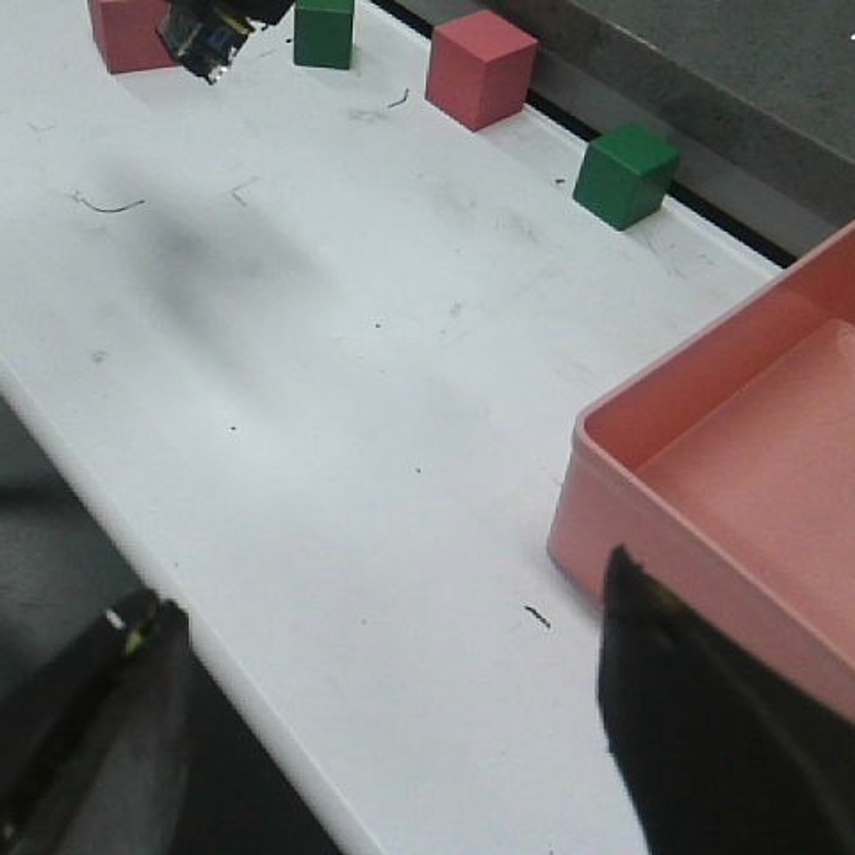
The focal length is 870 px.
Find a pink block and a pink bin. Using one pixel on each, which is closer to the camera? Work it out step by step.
Pink block: at (481, 57), depth ≈ 66.7 cm
Pink bin: at (766, 467), depth ≈ 51.0 cm
Depths: 51.0 < 66.7
Closer: pink bin
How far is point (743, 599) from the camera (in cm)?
35.6
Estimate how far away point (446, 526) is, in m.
0.47
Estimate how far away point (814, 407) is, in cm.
54.3
